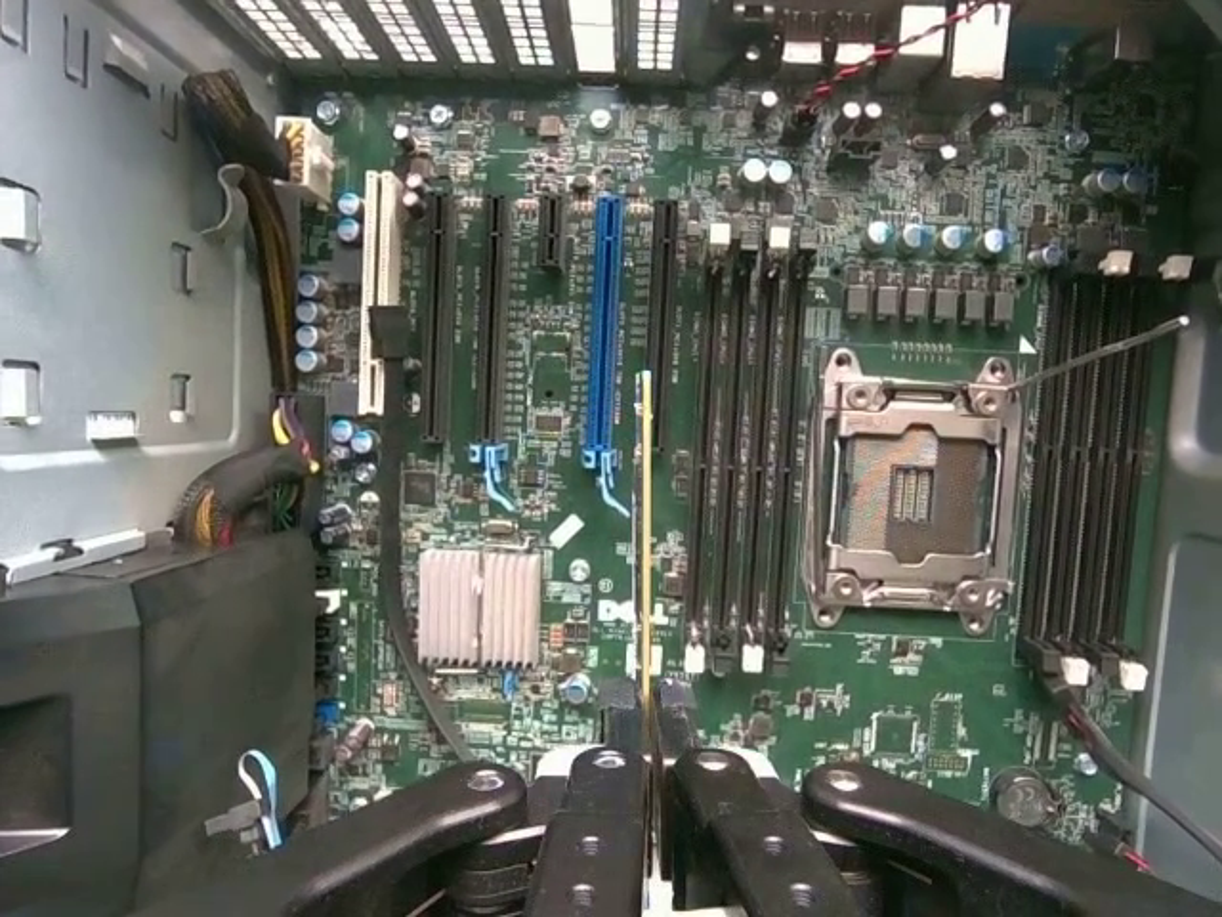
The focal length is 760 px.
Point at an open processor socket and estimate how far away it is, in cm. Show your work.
Position in the image: (915, 488)
Opposite edges: (905, 608), (919, 381)
Apparent size = sqrt((919 - 905)**2 + (608 - 381)**2) = 227 px
Real size ~ 8.3 cm
Depth = focal length * real size / apparent size = 760 * 8.3 / 227 = 27.8 cm
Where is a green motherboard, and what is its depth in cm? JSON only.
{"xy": [556, 383], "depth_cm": 28.0}
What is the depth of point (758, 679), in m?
0.28
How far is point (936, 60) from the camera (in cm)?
24.4
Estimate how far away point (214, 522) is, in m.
0.22
